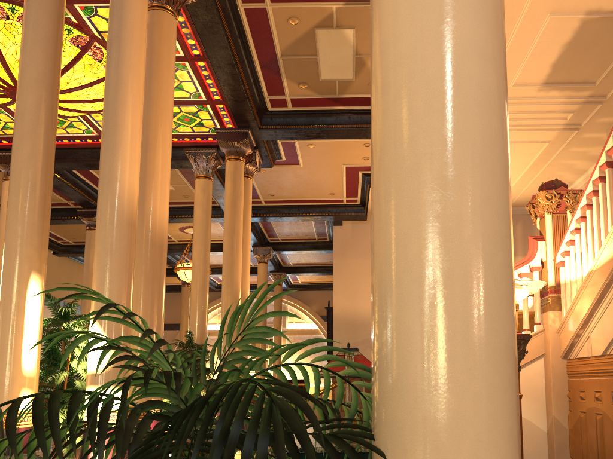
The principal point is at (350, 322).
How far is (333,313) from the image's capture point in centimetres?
1544

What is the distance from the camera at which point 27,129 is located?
480 centimetres

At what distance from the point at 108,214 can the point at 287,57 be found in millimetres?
4793

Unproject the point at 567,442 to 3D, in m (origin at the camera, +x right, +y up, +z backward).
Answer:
(2.22, -1.21, -5.22)

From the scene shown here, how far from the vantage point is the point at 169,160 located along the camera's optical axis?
19.0 ft

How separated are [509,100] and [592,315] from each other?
641 centimetres

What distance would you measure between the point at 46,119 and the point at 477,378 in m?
5.32

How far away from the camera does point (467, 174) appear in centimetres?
117

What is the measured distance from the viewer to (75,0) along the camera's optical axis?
681cm

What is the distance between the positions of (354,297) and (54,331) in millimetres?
10749

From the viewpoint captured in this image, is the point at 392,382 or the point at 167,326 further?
the point at 167,326

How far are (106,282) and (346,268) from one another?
11254mm

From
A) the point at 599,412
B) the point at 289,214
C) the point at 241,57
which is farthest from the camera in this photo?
the point at 289,214

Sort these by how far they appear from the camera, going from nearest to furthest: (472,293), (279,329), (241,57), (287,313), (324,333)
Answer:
(472,293) → (287,313) → (241,57) → (279,329) → (324,333)

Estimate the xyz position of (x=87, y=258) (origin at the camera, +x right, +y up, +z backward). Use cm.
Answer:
(-698, 170, -1391)

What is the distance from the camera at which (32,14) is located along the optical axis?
16.2 ft

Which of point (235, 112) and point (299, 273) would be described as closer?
point (235, 112)

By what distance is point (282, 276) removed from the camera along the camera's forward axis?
2207cm

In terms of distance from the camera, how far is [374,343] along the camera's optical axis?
126 cm

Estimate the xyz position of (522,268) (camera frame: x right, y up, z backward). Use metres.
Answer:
(1.88, 0.58, -5.60)

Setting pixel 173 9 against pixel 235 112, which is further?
pixel 235 112

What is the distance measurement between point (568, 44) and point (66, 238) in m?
16.3

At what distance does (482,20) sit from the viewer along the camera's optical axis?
4.05 feet
